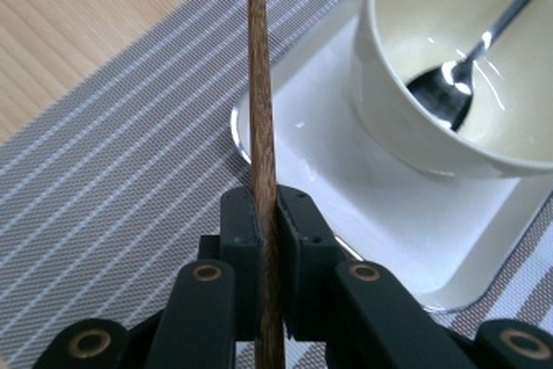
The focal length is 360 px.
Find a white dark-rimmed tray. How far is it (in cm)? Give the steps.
Location: (431, 224)
Endpoints: (280, 61), (507, 255)
Size in the image = √((507 − 280)² + (255 − 61)²) = 299 px
Actual size ≈ 15.5 cm
Depth = focal length × actual size ÷ size in the image = 360 × 15.5 ÷ 299 = 18.7 cm
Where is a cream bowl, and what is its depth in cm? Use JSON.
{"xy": [513, 141], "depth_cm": 18.0}
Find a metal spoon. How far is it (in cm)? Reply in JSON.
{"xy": [441, 87], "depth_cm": 17.5}
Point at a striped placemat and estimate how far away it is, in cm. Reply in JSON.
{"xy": [54, 240], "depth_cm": 17.6}
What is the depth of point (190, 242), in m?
0.180
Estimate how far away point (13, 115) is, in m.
0.193
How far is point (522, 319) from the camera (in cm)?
18.0
